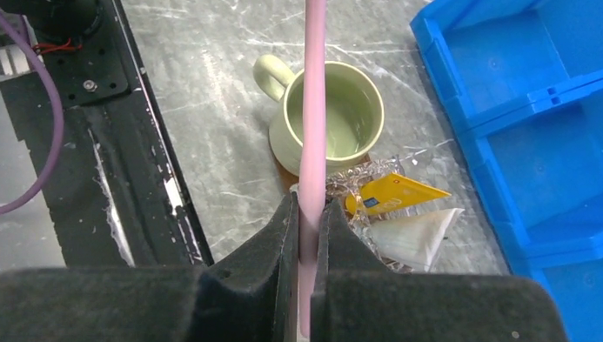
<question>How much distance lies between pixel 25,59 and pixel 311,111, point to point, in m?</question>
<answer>0.419</answer>
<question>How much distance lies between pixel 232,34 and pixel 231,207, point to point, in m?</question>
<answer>0.203</answer>
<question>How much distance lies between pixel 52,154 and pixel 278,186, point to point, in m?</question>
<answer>0.210</answer>
